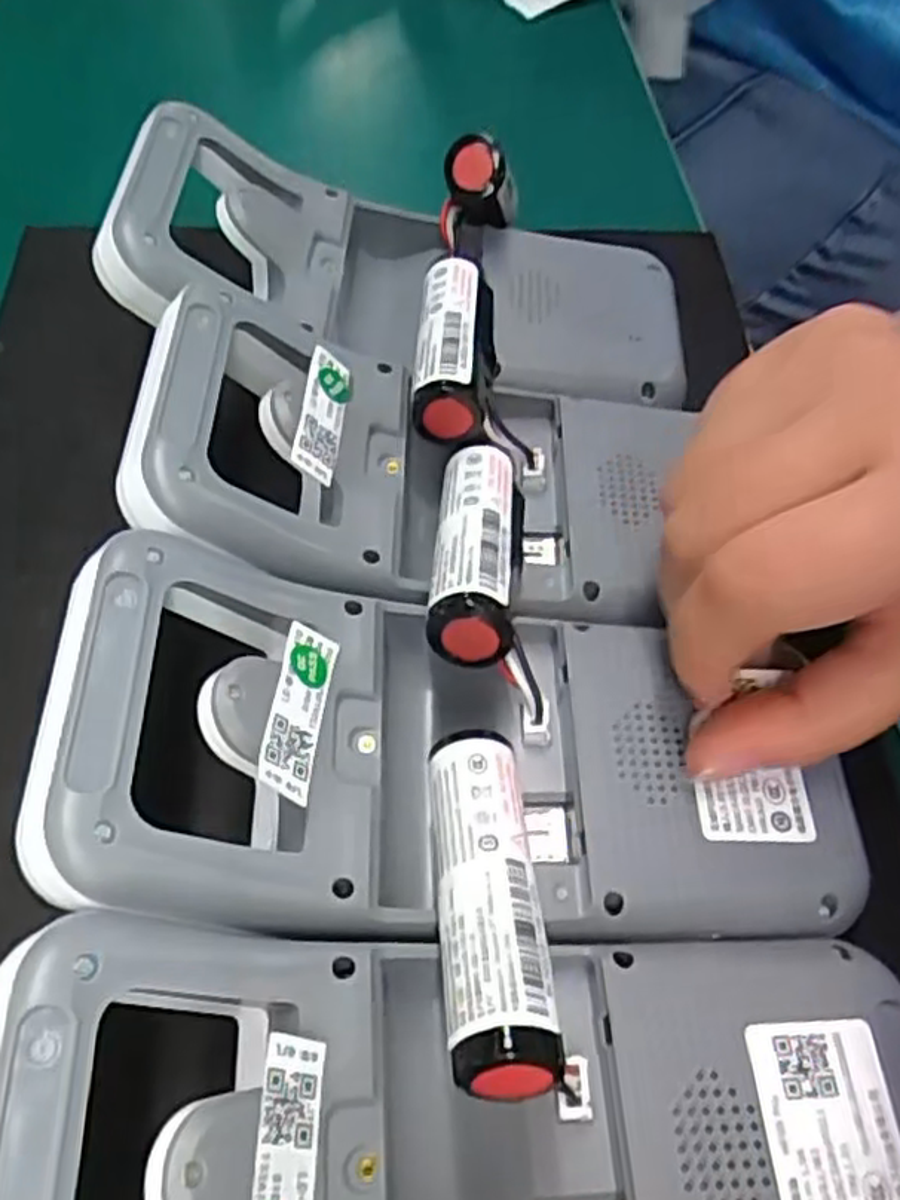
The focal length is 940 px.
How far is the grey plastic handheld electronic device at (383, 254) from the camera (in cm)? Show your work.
Endpoints: (111, 194), (684, 382)
Actual size ~ 18.2 cm
Size in pixels = sqrt((684 - 111)**2 + (382 - 194)**2) = 603 px
Depth = focal length * actual size / size in pixels = 940 * 18.2 / 603 = 28.4 cm
